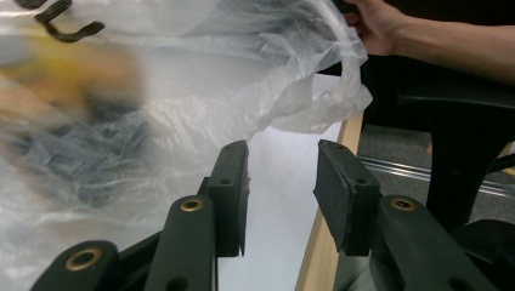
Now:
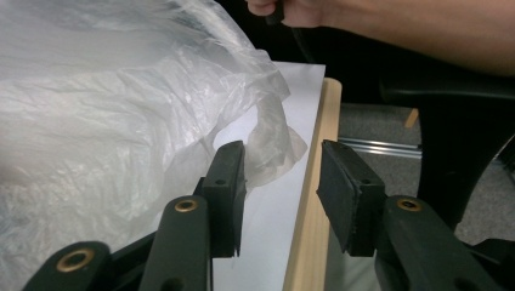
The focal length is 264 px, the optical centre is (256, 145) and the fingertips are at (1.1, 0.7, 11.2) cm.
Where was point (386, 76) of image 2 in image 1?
[403, 86]
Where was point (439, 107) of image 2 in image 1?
[449, 113]
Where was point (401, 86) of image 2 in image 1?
[415, 94]
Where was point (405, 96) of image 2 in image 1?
[417, 101]
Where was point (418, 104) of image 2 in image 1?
[429, 110]
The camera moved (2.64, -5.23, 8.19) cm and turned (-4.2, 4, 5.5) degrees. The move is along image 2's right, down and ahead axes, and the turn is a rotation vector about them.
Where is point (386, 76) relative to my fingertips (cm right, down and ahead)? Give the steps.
Match in image 1: (403, 86)
Lens distortion: small
Corrected for the turn = (403, 86) rotated by (4.2, -4, -5.5) degrees = (375, 55)
Parallax in y = 55 - 76 = -21 px
Pixels from centre = 55 - 145 = -90 px
Depth = (focal length · move down - pixels from centre · move ahead) / parallax = (264 · (-5.23) - (-90) · 8.19) / (-21) = (-1380.72 - (-737.1)) / (-21) = -643.62 / (-21) = 30.6 cm
Right of the camera ≈ 15.3 cm
Down from the camera ≈ -8.0 cm
From the fingertips = (right, down, depth) - fingertips = (15.3, -8.0, 30.6) - (1.1, 0.7, 11.2) = (14.2, -8.7, 19.4) cm
Between the fingers? no
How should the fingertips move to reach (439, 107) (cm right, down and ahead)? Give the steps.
Match in image 1: (449, 113)
Lens distortion: small
Corrected for the turn = (449, 113) rotated by (4.2, -4, -5.5) degrees = (420, 78)
Parallax in y = 78 - 107 = -29 px
Pixels from centre = 78 - 145 = -67 px
Depth = (focal length · move down - pixels from centre · move ahead) / parallax = (264 · (-5.23) - (-67) · 8.19) / (-29) = (-1380.72 - (-548.73)) / (-29) = -831.99 / (-29) = 28.7 cm
Right of the camera ≈ 20.1 cm
Down from the camera ≈ -4.2 cm
From the fingertips = (right, down, depth) - fingertips = (20.1, -4.2, 28.7) - (1.1, 0.7, 11.2) = (19.0, -4.9, 17.5) cm
Between the fingers? no
